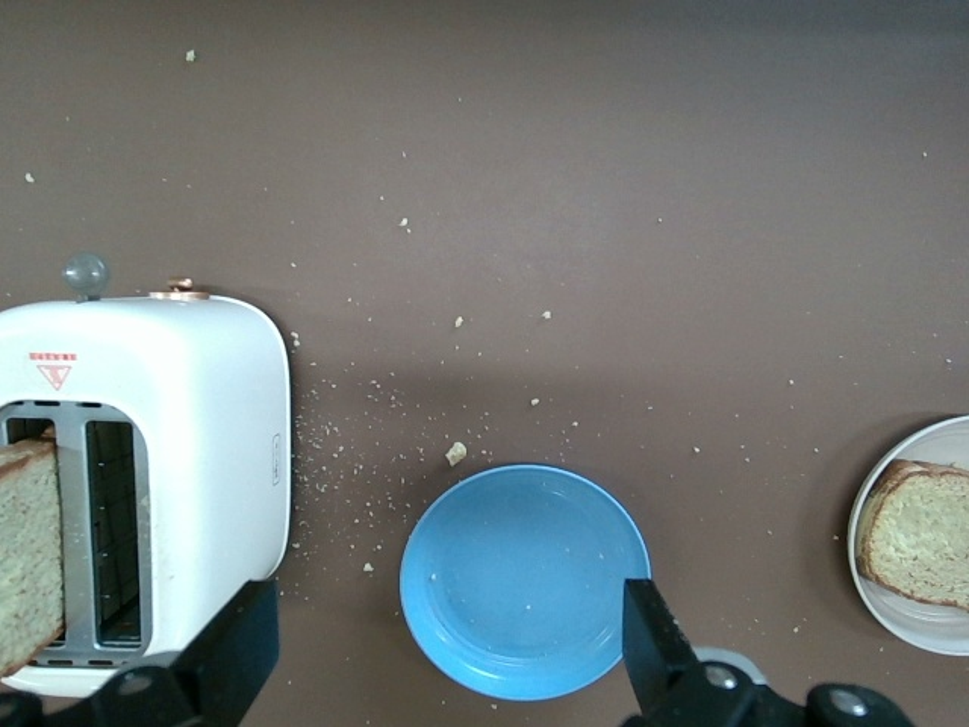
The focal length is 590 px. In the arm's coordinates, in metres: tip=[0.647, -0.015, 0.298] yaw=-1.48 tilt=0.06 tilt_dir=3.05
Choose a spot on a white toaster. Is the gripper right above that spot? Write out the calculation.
White toaster: at (183, 439)
Where the gripper would land: (481, 392)
Gap right in the image ≈ -0.155 m
Gap up in the image ≈ 0.006 m (as if seen from straight overhead; perspective puts the point's pixel below the landing spot)
Image right, in the arm's axes = (cos(yaw), sin(yaw)) = (cos(-1.48), sin(-1.48)) = (0.091, -0.996)
Image up, in the arm's axes = (-sin(yaw), cos(yaw)) = (0.996, 0.091)
Move = gap right × image right + gap up × image up = -0.155 × (0.091, -0.996) + 0.006 × (0.996, 0.091) = (-0.008, 0.155) m
Target = tip + move = (0.647, -0.015) + (-0.008, 0.155) = (0.639, 0.140) m
Length of the move = √((-0.008)² + 0.155²) = 0.155 m
Lined up (within 0.02 m)? 0.155 ≥ 0.02, so no
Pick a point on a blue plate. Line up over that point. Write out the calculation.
Blue plate: at (517, 583)
Where the gripper would land: (481, 392)
Gap right in the image ≈ 0.026 m
Gap up in the image ≈ -0.159 m
Image right, in the arm's axes = (cos(yaw), sin(yaw)) = (cos(-1.48), sin(-1.48)) = (0.091, -0.996)
Image up, in the arm's axes = (-sin(yaw), cos(yaw)) = (0.996, 0.091)
Move = gap right × image right + gap up × image up = 0.026 × (0.091, -0.996) + (-0.159) × (0.996, 0.091) = (-0.156, -0.040) m
Target = tip + move = (0.647, -0.015) + (-0.156, -0.040) = (0.491, -0.055) m
Length of the move = √((-0.156)² + (-0.040)²) = 0.161 m
Lined up already (within 0.02 m)? 0.161 ≥ 0.02, so no
